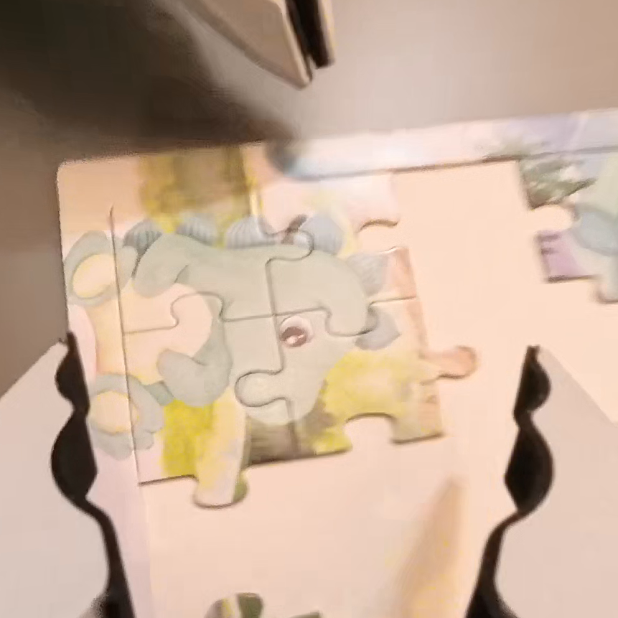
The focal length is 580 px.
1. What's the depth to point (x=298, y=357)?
7.1 inches
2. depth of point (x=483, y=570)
3.0 inches
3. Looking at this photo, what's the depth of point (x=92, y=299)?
7.1 inches
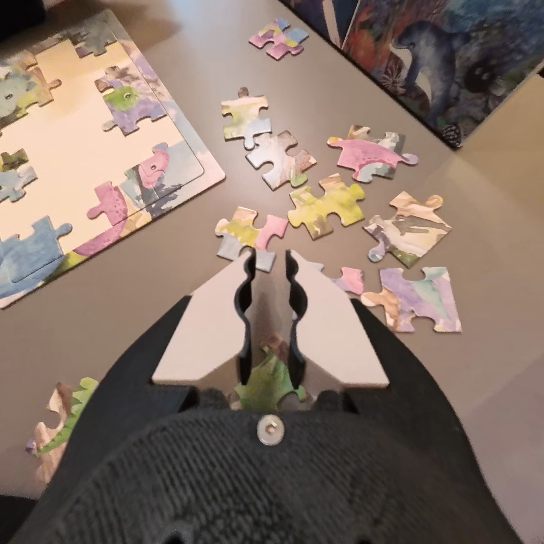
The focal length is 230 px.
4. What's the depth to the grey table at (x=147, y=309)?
6.9 inches
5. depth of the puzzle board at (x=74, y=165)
8.7 inches
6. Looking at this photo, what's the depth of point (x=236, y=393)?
6.1 inches
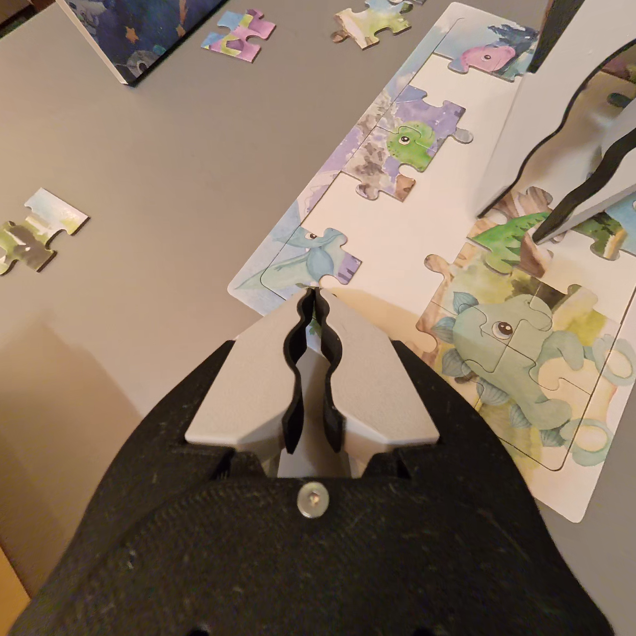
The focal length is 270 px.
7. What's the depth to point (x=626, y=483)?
5.1 inches
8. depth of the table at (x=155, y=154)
7.5 inches
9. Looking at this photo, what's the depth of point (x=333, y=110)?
7.7 inches
